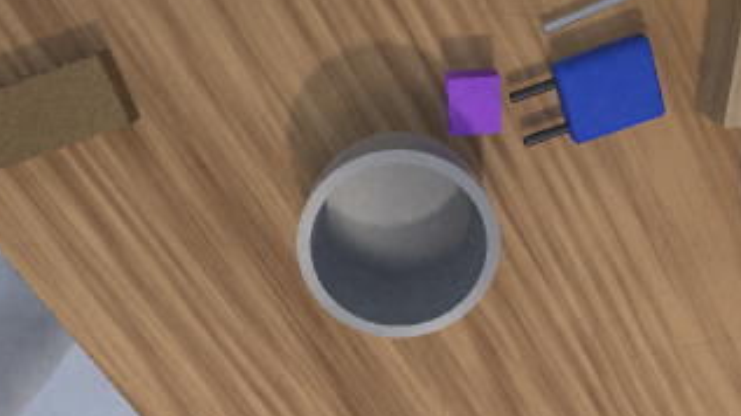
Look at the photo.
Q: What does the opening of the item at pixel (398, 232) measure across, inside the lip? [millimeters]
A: 67 millimetres
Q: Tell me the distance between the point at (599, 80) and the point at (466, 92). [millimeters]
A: 52 millimetres
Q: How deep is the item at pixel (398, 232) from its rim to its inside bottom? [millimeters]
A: 38 millimetres
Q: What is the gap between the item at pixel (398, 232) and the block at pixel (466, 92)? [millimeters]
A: 5 millimetres
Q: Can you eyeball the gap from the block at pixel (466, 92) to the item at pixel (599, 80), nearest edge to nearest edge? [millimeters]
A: 4 millimetres
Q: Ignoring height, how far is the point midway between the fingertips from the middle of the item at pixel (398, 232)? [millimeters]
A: 13 millimetres
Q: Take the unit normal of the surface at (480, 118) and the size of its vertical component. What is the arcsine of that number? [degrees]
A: 90 deg
